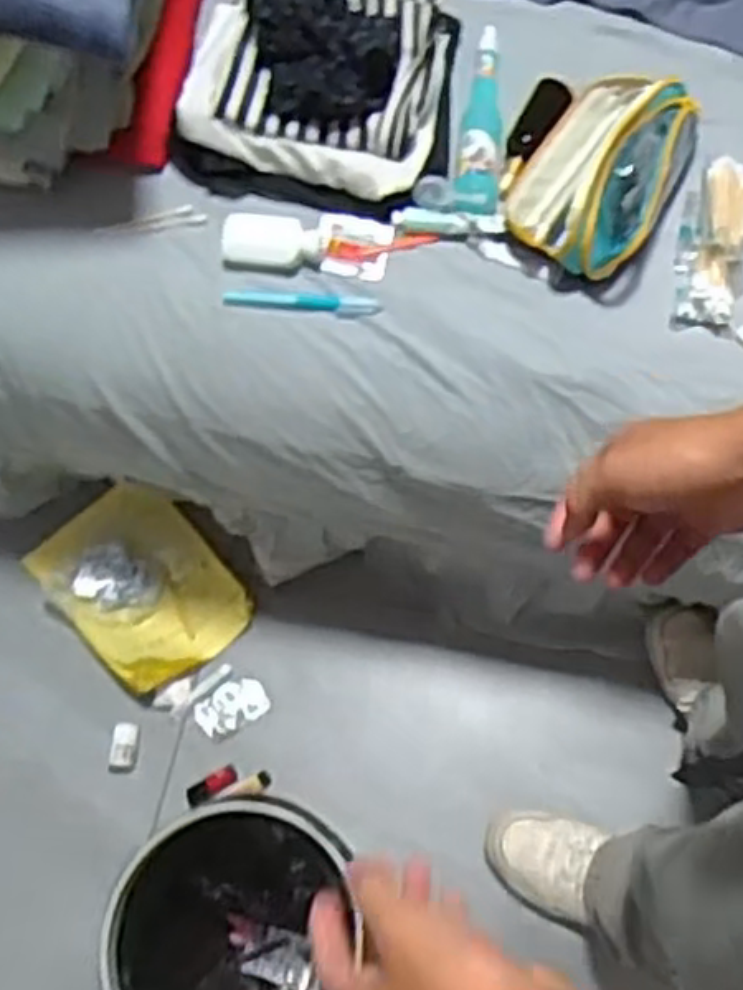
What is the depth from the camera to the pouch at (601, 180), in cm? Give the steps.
Edge pixels: (676, 78), (555, 266)
True size across the view ≈ 21.5 cm
Apparent size = √((676 - 555)² + (266 - 78)²) = 224 px
Focal length ≈ 1090 px
Depth = focal length · true size / apparent size = 1090 · 21.5 / 224 = 104.6 cm
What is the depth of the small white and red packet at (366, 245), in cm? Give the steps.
Edge pixels: (319, 233), (394, 233)
True size across the view ≈ 7.2 cm
Apparent size = 394 - 319 = 75 px
Depth = focal length · true size / apparent size = 1090 · 7.2 / 75 = 104.6 cm
